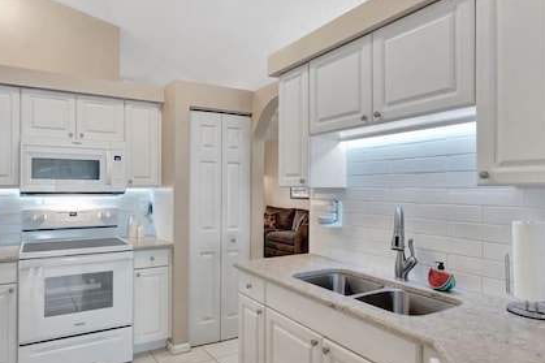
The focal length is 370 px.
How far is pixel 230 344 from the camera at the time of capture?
3274mm

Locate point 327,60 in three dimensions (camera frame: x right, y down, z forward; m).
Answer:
(0.31, -0.70, 2.19)

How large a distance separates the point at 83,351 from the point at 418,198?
2585 millimetres

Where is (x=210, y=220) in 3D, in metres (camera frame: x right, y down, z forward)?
(-0.58, 0.35, 3.27)

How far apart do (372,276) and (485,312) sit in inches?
24.8

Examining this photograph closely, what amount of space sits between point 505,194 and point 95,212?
306 centimetres

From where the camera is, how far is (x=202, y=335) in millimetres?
3210

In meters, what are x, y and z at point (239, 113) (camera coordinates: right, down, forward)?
(-0.32, -0.63, 3.44)

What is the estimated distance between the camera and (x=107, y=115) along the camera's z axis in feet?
10.1

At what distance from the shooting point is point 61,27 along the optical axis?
11.1 ft

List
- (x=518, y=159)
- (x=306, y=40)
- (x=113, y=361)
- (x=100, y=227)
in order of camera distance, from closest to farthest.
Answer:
(x=518, y=159) < (x=306, y=40) < (x=113, y=361) < (x=100, y=227)

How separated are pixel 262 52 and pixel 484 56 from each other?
2.83m

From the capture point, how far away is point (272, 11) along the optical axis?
3.19 metres

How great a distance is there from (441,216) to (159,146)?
94.2 inches

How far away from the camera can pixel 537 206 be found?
1650 mm

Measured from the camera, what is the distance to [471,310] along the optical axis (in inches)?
62.0

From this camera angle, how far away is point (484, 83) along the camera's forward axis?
152 centimetres

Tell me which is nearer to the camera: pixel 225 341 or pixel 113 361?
pixel 113 361

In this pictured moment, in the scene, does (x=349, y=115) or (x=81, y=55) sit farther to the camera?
(x=81, y=55)

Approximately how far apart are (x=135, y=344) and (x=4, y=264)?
1.19 m

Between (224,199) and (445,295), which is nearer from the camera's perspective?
(445,295)

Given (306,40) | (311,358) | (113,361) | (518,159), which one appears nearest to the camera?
(518,159)

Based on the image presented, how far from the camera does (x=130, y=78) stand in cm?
519
